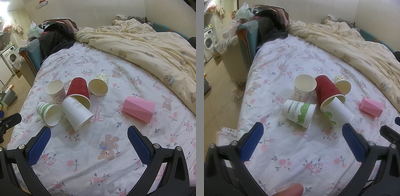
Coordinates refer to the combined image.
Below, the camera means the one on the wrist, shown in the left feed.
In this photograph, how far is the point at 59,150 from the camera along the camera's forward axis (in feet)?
0.736

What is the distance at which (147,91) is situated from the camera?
1.071 feet

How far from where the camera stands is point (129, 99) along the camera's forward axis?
273mm

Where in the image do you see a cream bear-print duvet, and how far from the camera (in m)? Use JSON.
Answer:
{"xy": [161, 49], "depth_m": 0.453}

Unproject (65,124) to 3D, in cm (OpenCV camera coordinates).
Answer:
(-10.6, 8.8, 28.4)

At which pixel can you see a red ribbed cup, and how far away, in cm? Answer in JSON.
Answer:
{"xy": [78, 90], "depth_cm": 27.2}

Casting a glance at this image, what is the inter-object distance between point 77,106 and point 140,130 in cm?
19.7

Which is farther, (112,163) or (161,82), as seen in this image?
(161,82)

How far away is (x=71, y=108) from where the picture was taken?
234 millimetres

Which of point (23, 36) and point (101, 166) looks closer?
point (101, 166)

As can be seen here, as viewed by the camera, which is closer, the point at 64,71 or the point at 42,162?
the point at 42,162

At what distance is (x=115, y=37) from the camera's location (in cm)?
55.2

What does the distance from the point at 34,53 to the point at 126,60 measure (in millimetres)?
595

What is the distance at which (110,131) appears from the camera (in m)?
0.256

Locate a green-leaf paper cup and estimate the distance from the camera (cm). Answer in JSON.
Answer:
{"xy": [48, 112], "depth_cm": 25.1}

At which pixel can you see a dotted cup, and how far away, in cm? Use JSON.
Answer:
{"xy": [99, 86], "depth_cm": 32.3}

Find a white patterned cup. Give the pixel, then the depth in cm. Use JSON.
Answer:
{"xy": [56, 93], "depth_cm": 28.5}

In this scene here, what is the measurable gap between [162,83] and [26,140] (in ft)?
1.937

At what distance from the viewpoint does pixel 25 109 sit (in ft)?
1.012

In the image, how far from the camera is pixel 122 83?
0.383m

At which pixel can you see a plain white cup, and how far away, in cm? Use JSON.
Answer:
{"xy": [78, 114], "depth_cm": 22.8}

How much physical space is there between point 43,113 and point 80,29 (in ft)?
4.217

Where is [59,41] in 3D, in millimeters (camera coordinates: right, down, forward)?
(-423, -663, 864)
